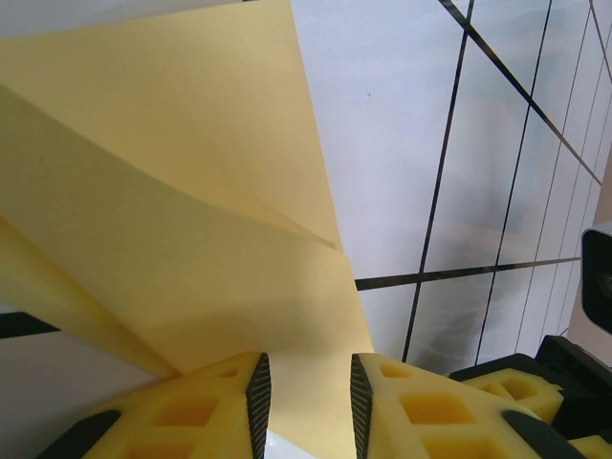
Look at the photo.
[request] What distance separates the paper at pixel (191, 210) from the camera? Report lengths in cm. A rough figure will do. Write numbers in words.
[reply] Seven centimetres
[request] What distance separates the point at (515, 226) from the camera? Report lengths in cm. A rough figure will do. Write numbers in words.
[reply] Twenty-four centimetres
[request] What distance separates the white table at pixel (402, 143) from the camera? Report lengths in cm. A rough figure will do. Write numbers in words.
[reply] Thirteen centimetres
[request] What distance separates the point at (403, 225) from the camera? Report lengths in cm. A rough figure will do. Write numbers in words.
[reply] Fourteen centimetres
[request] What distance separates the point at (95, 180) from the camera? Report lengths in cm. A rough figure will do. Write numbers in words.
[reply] Six centimetres
